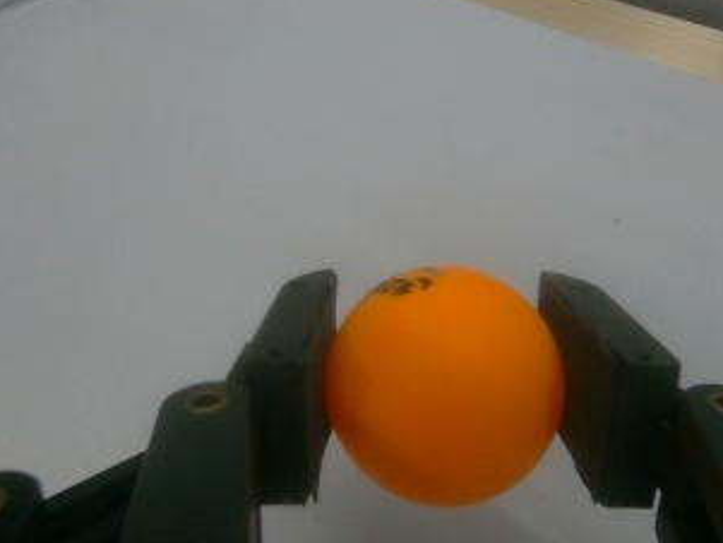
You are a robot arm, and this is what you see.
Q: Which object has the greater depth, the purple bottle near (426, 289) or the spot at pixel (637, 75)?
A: No purple bottle in view, so I can't say.
